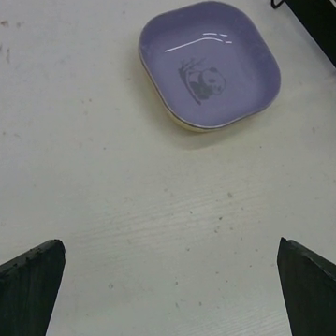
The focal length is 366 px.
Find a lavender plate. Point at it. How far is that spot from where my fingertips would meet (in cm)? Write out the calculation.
Where the fingertips would meet: pixel (167, 266), depth ≈ 14.8 cm
Lavender plate: pixel (210, 66), depth ≈ 43.2 cm
Forward = object depth - fingertip depth = 43.2 - 14.8 = 28.4 cm
Right of the fingertips ≈ 3.5 cm
Down from the fingertips ≈ -19.1 cm
Total distance = sqrt(forward^2 + right^2 + down^2) = sqrt(28.4^2 + 3.5^2 + (-19.1)^2) = 34.4 cm
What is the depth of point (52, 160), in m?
0.375
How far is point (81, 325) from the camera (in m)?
0.342
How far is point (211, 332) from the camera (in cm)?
36.6
